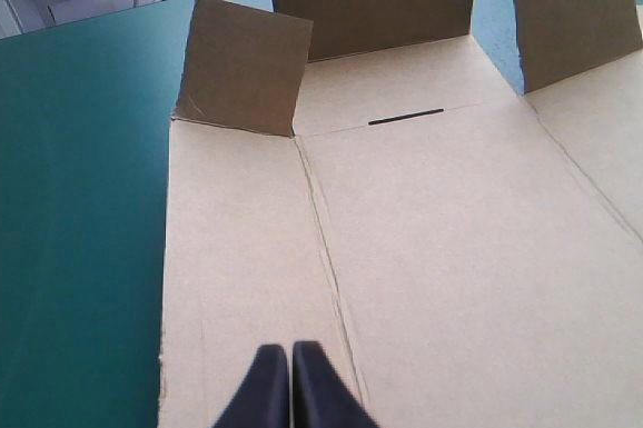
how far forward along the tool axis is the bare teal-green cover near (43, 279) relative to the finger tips roughly 235 mm
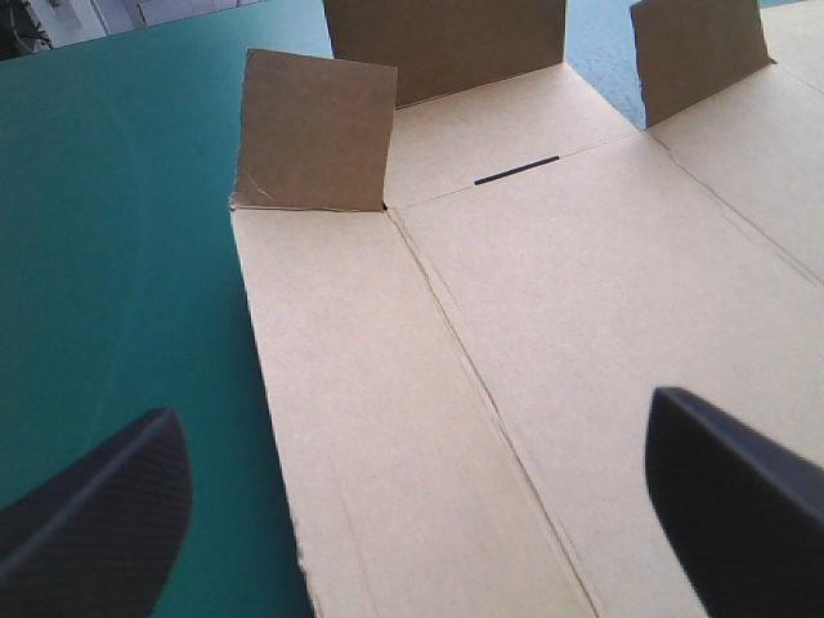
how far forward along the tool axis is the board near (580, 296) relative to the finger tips roughly 208 mm
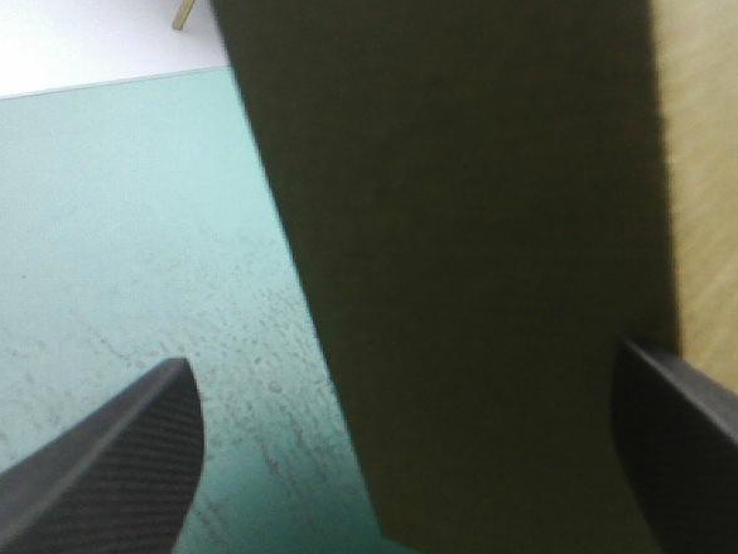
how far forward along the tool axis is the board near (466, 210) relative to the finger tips roughly 17 mm
